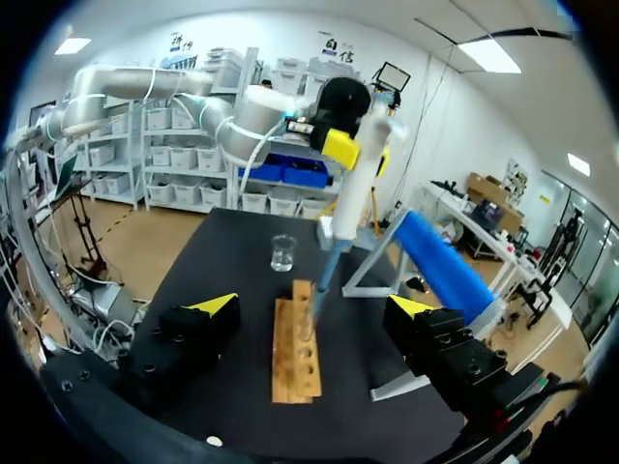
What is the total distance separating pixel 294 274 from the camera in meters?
0.551

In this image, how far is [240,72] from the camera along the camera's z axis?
1546 mm

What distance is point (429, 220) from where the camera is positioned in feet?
9.157

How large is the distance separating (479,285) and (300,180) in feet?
5.795

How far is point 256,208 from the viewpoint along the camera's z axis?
206.4 centimetres

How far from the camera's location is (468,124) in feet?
6.949

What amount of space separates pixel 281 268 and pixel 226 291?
0.164m

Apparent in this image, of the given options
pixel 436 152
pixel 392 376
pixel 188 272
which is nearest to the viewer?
pixel 392 376

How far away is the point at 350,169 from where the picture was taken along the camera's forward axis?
17.1 cm

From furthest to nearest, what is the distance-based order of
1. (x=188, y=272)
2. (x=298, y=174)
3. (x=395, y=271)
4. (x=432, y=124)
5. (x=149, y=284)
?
(x=432, y=124), (x=298, y=174), (x=149, y=284), (x=395, y=271), (x=188, y=272)

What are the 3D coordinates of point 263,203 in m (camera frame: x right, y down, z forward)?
(-0.515, -0.231, 2.046)

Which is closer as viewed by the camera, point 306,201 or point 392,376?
point 392,376

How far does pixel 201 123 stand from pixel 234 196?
1604mm

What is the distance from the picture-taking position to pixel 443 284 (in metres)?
0.254

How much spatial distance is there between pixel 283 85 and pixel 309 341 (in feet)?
6.366

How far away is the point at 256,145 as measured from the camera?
0.359 meters

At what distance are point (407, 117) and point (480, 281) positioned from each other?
257.0 cm

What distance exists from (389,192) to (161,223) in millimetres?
2839

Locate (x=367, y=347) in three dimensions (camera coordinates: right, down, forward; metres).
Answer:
(0.116, 0.264, 0.376)

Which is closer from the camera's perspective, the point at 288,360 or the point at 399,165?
the point at 288,360

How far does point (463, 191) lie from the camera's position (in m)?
2.659

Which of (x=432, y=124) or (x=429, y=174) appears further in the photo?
(x=429, y=174)

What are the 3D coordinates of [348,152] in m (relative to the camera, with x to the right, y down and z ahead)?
(0.030, -0.063, 0.166)
